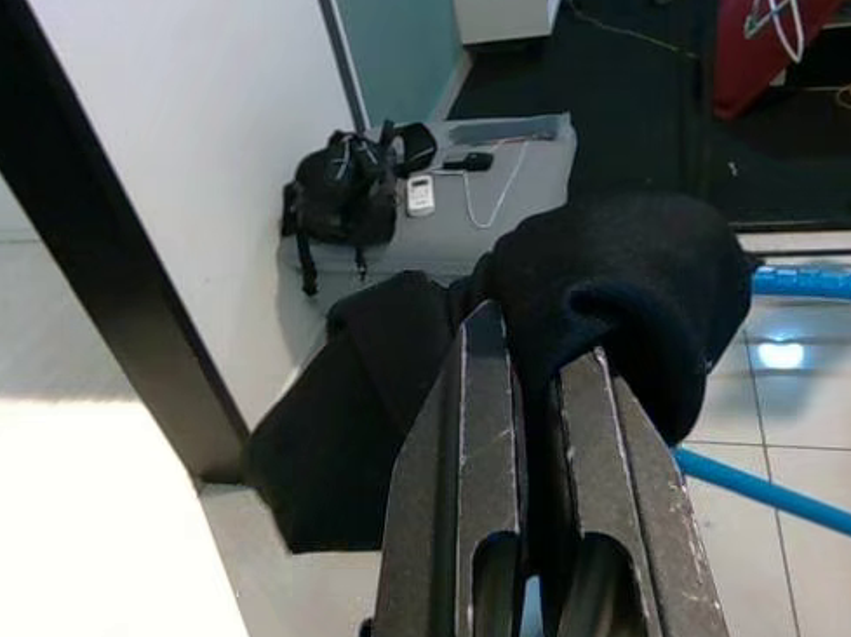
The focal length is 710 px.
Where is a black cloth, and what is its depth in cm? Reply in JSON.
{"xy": [639, 277], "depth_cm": 9.6}
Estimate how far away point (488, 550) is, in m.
0.064
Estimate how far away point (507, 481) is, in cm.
6.8
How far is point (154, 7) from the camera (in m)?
1.022
